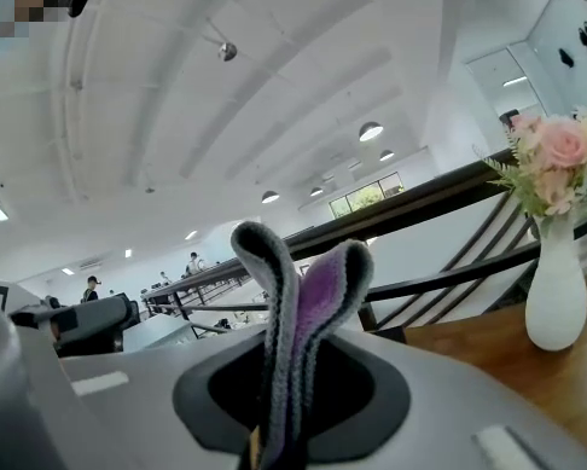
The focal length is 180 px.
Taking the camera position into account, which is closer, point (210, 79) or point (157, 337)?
point (157, 337)

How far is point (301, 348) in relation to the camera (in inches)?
3.02

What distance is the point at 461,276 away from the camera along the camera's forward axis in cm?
36.5

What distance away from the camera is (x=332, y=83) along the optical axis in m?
3.375

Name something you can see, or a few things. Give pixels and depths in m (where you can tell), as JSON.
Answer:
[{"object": "telephone", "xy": [82, 324]}, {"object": "folded cloth", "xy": [292, 329], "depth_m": 0.079}]

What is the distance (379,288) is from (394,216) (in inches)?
9.09

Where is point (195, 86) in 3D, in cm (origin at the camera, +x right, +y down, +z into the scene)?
(-173.6, -260.9, 249.7)

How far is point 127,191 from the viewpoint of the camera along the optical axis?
3.914 meters

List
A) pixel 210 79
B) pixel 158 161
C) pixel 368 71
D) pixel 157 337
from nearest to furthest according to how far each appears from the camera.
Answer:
pixel 157 337 < pixel 210 79 < pixel 368 71 < pixel 158 161

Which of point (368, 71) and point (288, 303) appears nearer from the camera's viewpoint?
point (288, 303)

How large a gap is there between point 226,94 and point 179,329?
154.67 inches

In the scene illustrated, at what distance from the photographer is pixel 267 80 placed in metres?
2.985

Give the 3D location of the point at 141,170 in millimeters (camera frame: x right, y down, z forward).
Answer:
(-3803, -1609, 3741)

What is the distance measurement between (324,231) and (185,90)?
3.764 metres

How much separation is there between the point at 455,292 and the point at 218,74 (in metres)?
4.760

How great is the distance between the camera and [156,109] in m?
2.514

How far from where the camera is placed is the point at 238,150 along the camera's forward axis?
190.18 inches

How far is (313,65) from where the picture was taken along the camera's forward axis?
112.56 inches
